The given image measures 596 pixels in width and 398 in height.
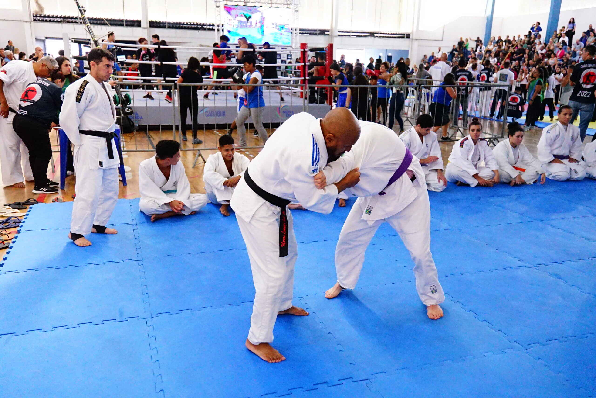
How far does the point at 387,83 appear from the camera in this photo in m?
10.4

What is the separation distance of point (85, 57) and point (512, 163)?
617 cm

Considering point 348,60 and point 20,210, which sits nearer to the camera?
point 20,210

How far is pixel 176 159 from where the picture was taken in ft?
14.5

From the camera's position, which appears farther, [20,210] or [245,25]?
[245,25]

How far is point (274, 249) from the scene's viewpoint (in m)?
2.32

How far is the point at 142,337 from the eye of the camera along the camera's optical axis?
259 cm

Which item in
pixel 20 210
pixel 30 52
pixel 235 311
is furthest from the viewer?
pixel 30 52

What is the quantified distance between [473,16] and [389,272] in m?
24.7

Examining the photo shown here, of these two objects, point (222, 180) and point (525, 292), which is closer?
point (525, 292)

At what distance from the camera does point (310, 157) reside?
197 cm

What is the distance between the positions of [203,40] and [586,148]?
17437 millimetres

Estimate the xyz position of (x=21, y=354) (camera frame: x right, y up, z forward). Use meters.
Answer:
(-1.49, -0.84, 2.40)

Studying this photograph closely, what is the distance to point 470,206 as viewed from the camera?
17.0ft

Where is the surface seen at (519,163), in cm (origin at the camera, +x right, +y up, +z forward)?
(311, 50, 622)

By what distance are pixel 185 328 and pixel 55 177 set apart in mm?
4038

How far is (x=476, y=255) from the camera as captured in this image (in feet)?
12.5

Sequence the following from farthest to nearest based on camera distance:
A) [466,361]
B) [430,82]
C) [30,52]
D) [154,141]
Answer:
[30,52], [430,82], [154,141], [466,361]

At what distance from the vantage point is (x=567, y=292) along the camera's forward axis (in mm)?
3225

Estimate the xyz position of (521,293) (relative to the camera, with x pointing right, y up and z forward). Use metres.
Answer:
(1.60, -0.68, 3.20)

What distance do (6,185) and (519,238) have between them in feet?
18.8

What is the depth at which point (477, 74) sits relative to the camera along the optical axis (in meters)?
13.6

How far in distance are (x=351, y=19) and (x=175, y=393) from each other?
23726mm
